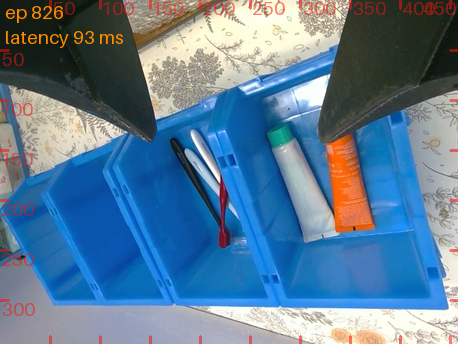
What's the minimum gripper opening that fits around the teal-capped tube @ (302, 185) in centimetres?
roughly 3.5 cm
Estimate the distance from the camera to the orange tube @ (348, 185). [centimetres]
Around 31.6 cm.
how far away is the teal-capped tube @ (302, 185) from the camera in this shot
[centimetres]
Around 34.0 cm.
